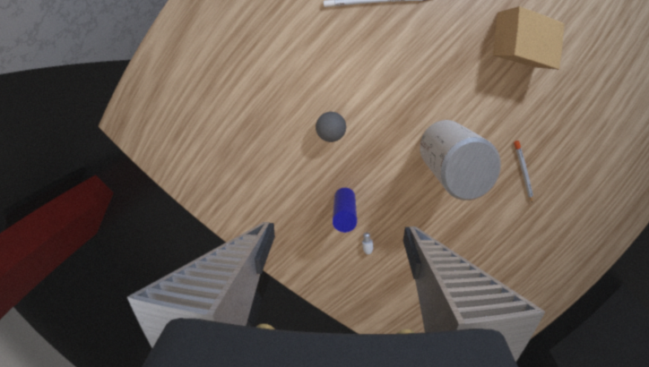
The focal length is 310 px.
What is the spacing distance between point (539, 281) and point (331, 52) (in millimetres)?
569

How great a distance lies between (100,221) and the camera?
1634mm

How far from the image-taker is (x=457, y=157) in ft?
1.011

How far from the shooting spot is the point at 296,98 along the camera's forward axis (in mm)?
404

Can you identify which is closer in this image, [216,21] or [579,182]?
[216,21]

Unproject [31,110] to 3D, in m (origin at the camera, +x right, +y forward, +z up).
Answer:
(-1.968, 1.397, 0.463)

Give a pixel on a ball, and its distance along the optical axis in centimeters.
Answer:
[331,126], 37.6 centimeters

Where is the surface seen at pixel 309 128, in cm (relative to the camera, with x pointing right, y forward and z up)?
(-2.0, 41.8, 7.5)

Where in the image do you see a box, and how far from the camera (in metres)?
(529, 38), 0.293 metres

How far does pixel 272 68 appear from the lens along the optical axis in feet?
1.282

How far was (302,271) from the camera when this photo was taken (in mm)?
508

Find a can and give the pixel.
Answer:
(460, 159)

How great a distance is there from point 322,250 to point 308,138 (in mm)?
181

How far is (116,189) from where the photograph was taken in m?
1.550

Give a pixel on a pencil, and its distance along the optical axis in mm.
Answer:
(523, 169), 410 mm

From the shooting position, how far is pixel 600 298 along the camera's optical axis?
168.5 cm

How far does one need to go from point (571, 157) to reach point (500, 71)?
8.06 inches

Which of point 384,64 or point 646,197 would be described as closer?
point 384,64

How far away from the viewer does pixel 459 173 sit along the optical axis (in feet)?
1.032

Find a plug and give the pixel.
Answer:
(367, 243)

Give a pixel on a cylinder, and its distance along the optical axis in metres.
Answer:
(344, 210), 0.378 metres

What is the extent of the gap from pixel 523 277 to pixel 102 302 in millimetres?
2746
